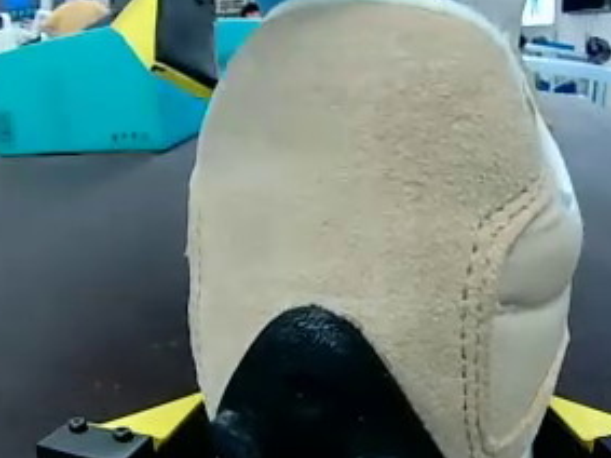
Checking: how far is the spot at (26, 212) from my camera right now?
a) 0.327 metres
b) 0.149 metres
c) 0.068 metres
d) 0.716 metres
a) 0.327 metres
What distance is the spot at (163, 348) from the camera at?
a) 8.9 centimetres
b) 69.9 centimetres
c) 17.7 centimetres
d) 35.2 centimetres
c) 17.7 centimetres
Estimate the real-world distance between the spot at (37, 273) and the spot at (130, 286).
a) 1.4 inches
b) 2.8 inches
b) 2.8 inches
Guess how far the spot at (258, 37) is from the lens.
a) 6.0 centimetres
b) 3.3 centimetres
a) 6.0 centimetres
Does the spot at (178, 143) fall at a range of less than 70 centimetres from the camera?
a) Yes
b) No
a) Yes
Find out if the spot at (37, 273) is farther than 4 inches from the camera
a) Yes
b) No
a) Yes
